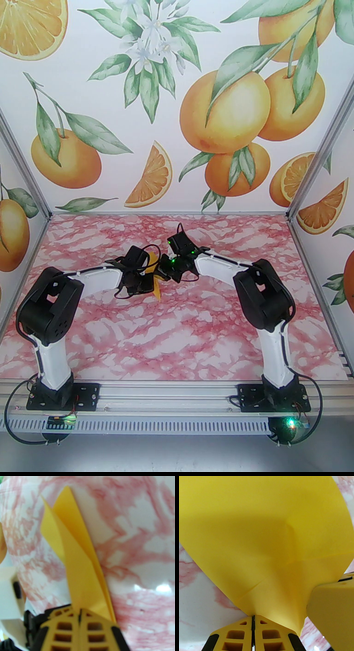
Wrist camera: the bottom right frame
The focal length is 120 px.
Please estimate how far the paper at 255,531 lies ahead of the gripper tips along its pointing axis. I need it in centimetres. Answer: About 1.2 centimetres along the axis.
